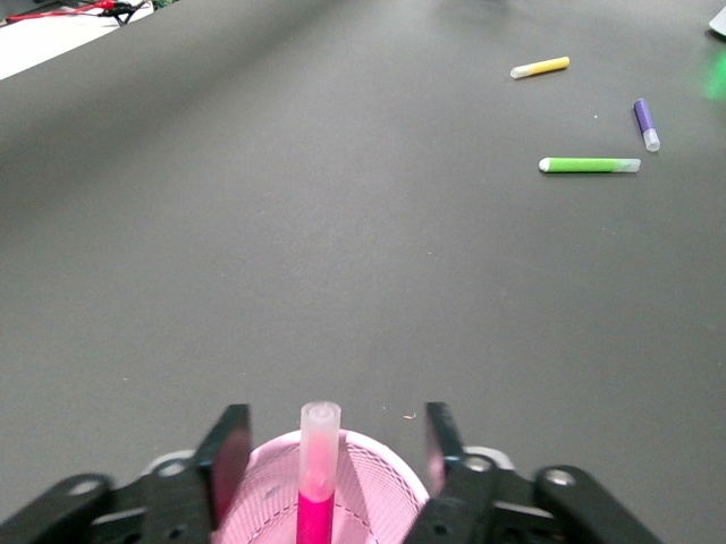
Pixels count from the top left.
**depth check: the pink marker seen at (315, 482) beyond the surface at (592, 197)? (yes/no)**
no

**Is the surface at (613, 25) further away from the camera than the surface at (674, 200)? (yes/no)**
yes

**How far away does the surface at (83, 243) sit from the point where this was shot? No need to be exact.**
36 centimetres

**whether the surface at (168, 253) is farther from the viewer than the surface at (140, 389)
(yes/no)**
yes

**Checking: how far is the surface at (262, 246) from my camera right now? No need to be exact.**
38 centimetres

**How far would I have to move to get from the pink marker seen at (315, 482) to the surface at (613, 25) in a straight line? No need to be exact.**
110 centimetres

